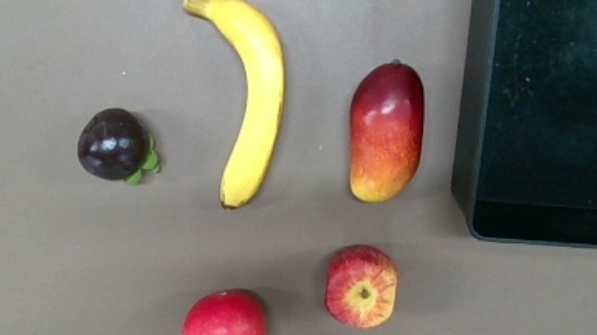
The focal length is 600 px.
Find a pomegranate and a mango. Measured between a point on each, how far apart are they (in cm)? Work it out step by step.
Pomegranate: pixel (224, 334), depth: about 51.7 cm
Mango: pixel (386, 129), depth: about 49.3 cm
Gap across the image: about 22.2 cm
Depth gap = 51.7 - 49.3 = 2.4 cm
Distance = sqrt(gap across the image^2 + depth gap^2) = sqrt(22.2^2 + 2.4^2) = 22.3 cm
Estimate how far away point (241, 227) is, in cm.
56.7
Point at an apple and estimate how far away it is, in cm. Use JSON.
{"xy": [363, 287], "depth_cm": 51.2}
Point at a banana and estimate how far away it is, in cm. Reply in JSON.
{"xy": [255, 96], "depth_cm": 51.2}
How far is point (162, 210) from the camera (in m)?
0.57
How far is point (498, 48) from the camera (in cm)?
53.5
